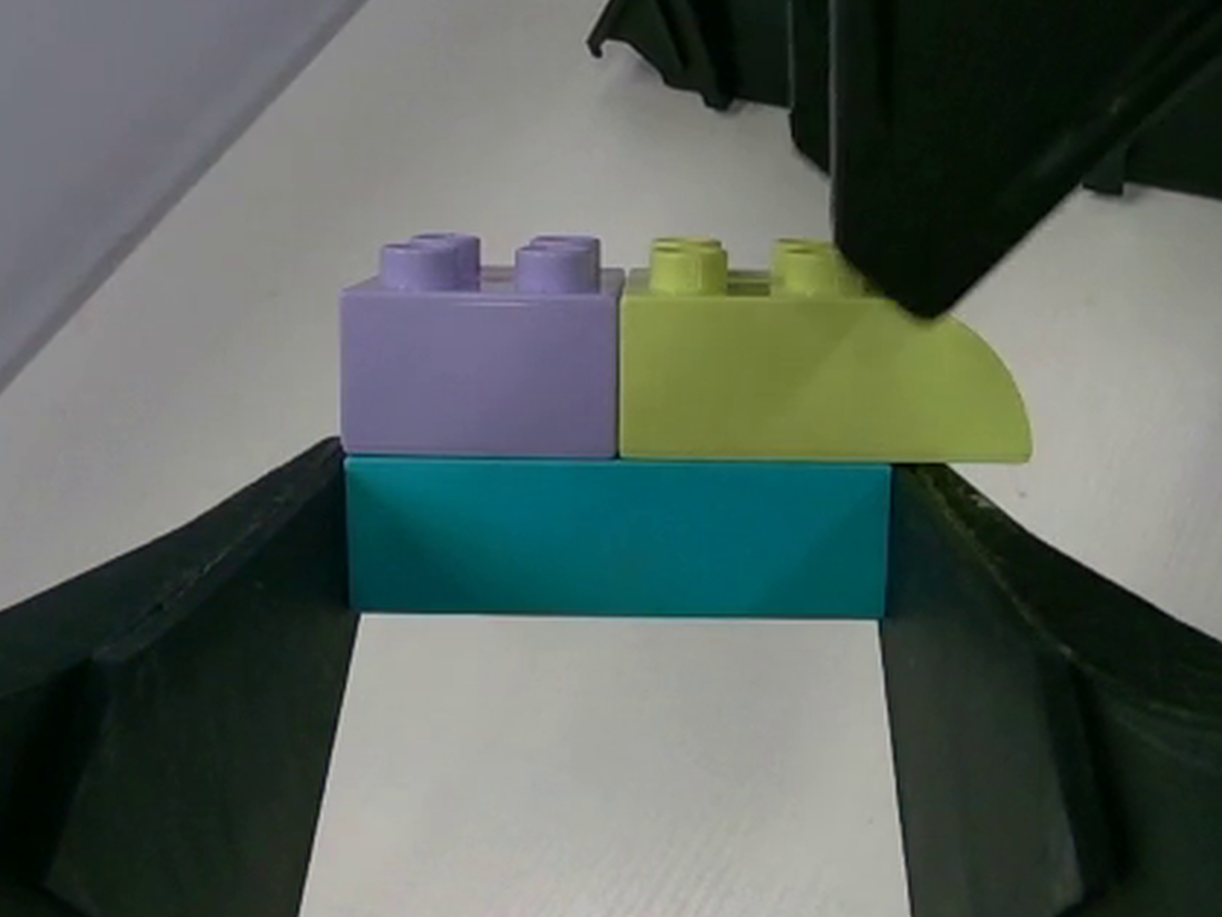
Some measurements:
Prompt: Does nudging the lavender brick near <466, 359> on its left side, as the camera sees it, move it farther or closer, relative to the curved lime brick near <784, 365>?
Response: closer

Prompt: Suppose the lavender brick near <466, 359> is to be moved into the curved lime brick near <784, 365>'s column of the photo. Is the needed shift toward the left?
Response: no

